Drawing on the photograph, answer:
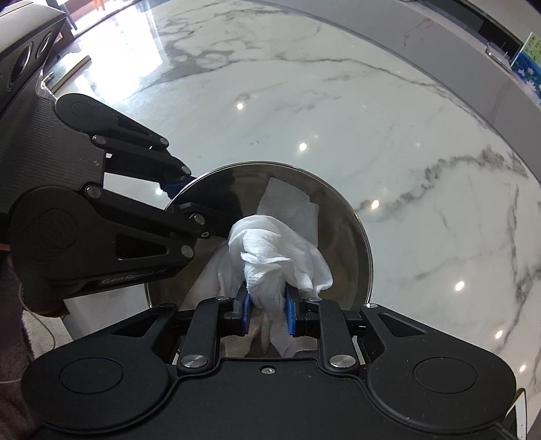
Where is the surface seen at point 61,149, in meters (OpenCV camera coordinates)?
(-0.094, -0.036, 0.082)

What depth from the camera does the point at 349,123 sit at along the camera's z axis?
261 millimetres

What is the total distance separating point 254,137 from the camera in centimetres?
25.3

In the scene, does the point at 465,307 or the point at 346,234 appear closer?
the point at 346,234

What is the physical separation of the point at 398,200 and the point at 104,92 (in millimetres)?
442

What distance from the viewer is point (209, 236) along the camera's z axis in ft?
0.468

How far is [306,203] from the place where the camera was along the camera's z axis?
150 mm

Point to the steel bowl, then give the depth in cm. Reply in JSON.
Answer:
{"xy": [358, 237], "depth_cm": 14.0}

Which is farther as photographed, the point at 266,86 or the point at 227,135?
the point at 266,86

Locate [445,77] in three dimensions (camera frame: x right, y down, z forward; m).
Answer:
(0.887, -0.755, 0.864)

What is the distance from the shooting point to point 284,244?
0.430 feet

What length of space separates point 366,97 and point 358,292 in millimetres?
260

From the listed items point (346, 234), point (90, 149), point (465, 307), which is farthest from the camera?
point (465, 307)

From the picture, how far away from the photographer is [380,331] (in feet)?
0.228

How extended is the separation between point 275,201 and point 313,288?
5.6cm

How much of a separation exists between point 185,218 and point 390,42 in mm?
1443

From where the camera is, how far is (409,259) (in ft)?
0.679

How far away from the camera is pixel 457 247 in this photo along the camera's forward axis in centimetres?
21.0
